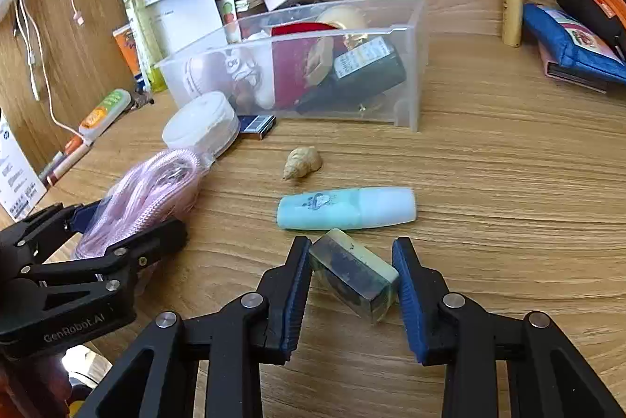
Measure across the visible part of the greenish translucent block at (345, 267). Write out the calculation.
Actual span ≈ 3.9 cm
Endpoints: (312, 243), (393, 303)
Span in the image = √((393 − 312)² + (303 − 243)²) = 101 px
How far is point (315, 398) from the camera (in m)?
0.09
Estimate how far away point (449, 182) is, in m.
0.16
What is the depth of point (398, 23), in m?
0.29
